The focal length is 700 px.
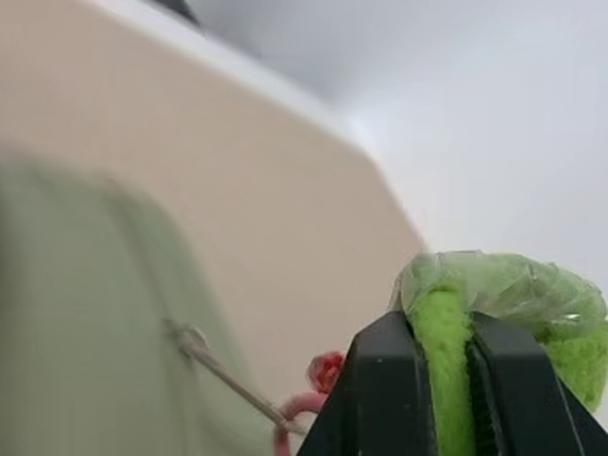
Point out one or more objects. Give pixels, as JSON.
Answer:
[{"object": "green plush keychain", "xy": [516, 311]}, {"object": "pouch", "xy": [23, 442]}]

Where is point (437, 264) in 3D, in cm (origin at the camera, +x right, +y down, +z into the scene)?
(1.9, 0.5, 9.8)

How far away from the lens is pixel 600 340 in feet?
0.359

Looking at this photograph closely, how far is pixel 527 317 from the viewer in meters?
0.104

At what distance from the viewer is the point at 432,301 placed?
0.087 meters

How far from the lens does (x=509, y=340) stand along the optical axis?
8.0 cm

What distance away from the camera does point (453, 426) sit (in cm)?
7.3

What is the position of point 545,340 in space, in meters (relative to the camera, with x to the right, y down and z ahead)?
(0.038, 0.018, 0.107)

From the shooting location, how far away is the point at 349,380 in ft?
0.238

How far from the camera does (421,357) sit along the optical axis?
7.6cm

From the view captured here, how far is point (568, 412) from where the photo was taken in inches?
2.67
